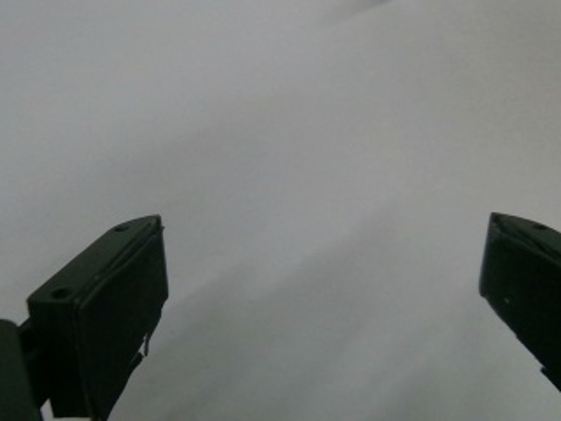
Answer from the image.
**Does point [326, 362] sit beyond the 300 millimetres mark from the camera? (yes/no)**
No

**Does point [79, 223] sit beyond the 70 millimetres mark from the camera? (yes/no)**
Yes

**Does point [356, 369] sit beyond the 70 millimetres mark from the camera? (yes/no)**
Yes

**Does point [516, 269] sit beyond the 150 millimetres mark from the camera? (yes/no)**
No

